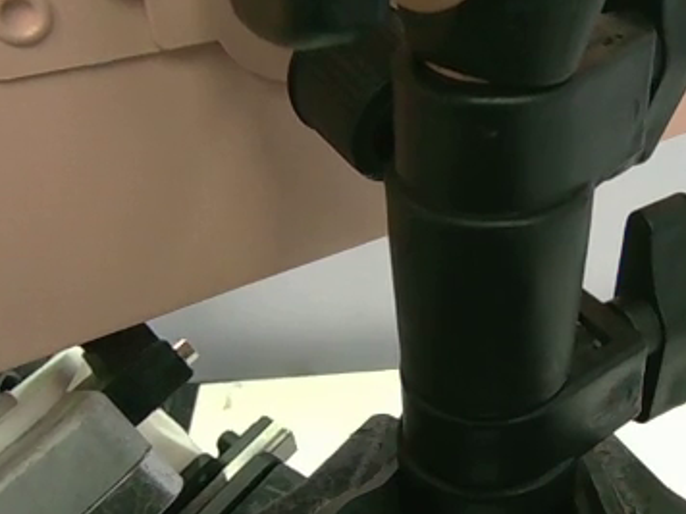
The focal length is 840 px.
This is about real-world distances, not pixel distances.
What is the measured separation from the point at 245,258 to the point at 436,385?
0.042 metres

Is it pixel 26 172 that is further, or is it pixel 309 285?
pixel 309 285

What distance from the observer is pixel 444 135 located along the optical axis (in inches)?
3.03

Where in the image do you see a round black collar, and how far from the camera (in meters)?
(492,316), 0.086 meters

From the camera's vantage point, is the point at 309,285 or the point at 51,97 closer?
the point at 51,97

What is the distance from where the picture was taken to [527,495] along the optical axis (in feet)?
0.331

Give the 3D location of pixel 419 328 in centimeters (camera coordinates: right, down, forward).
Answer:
(0.9, 0.8, 9.2)

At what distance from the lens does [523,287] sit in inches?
3.31

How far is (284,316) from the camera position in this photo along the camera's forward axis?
78.0cm

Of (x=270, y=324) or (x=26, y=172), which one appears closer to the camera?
(x=26, y=172)

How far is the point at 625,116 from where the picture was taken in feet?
0.273

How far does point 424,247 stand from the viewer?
85mm

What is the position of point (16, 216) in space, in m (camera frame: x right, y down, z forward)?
(-0.039, -0.005, 0.113)

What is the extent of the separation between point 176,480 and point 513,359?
0.107 meters

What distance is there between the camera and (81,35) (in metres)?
0.103

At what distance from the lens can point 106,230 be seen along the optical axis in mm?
117

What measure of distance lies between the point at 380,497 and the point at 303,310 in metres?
0.666

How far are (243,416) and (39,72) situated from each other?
64.8 centimetres
